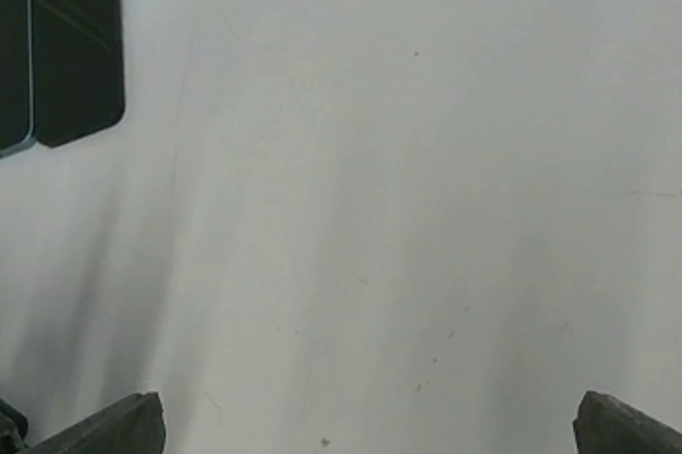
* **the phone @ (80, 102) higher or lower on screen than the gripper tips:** higher
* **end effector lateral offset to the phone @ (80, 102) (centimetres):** 19.6 left
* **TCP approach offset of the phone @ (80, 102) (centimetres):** 34.0
